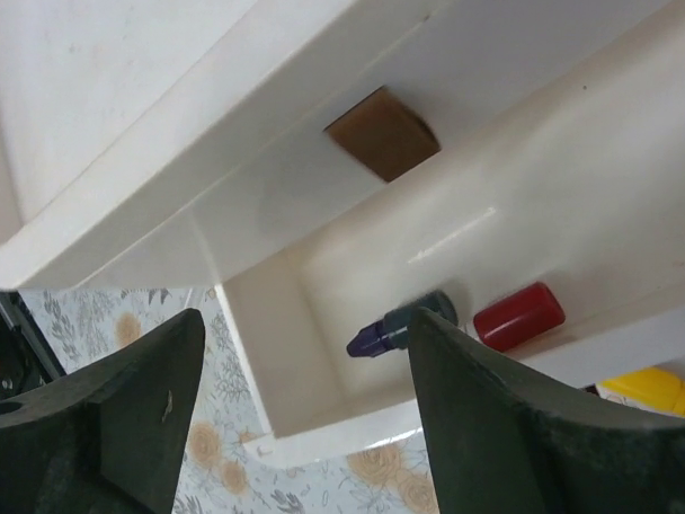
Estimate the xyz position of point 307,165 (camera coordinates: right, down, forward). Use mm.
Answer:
(-11, -28, 147)

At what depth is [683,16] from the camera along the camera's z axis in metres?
0.205

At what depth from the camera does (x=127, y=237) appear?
146 millimetres

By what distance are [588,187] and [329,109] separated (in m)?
0.149

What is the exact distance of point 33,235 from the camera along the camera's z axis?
0.465ft

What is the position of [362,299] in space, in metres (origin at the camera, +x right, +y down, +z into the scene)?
(0.010, 0.023, 0.273)

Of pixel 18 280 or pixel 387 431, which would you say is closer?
pixel 18 280

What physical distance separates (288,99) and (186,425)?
0.087 meters

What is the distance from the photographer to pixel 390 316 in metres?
0.249

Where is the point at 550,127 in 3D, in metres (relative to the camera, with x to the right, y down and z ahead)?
(0.095, -0.059, 0.230)

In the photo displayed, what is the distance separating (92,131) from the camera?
0.473 ft

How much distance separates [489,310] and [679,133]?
0.342ft

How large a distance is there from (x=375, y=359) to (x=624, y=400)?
143 mm

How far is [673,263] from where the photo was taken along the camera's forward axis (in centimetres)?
20.6

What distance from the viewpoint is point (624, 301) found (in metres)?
0.214

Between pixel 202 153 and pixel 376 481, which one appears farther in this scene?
pixel 376 481

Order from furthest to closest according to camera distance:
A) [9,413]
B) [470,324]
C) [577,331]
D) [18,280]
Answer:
[470,324]
[577,331]
[18,280]
[9,413]

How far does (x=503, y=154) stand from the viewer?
0.239m

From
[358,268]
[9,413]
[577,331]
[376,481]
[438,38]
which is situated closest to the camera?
[9,413]

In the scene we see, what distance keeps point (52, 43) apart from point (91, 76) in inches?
1.13

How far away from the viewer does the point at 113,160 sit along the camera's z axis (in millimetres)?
124

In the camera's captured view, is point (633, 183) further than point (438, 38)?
Yes

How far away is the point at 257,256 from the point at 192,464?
12.55 inches
